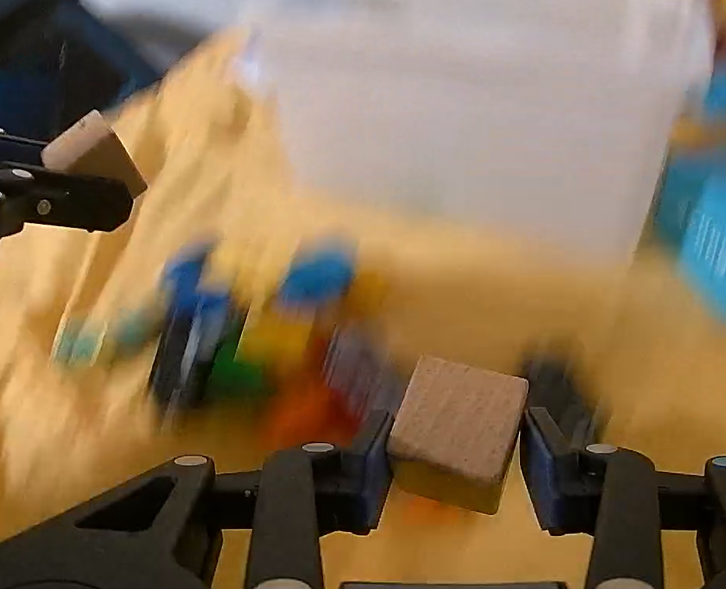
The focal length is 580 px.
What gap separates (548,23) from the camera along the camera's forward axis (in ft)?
1.268

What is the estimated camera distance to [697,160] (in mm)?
318

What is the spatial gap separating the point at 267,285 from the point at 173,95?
33.2 centimetres

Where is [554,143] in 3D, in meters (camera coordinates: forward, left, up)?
(0.285, -0.099, 0.080)

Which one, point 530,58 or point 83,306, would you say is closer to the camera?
point 530,58

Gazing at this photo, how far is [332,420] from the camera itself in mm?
246

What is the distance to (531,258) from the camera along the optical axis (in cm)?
34.2

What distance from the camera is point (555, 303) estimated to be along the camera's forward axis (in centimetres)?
31.0

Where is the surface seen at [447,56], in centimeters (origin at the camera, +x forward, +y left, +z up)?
(27.4, -4.0, 12.0)

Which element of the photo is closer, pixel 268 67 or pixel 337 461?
pixel 337 461

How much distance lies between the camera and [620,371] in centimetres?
26.7

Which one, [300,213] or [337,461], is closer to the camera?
[337,461]

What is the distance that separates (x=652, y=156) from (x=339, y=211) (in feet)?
0.669

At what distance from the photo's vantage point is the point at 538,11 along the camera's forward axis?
0.384m

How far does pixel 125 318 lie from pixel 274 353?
103 millimetres

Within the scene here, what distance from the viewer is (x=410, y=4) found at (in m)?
0.428

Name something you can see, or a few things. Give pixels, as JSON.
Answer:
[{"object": "clear plastic bin", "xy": [481, 100]}]

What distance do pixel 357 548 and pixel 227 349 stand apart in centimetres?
10.5
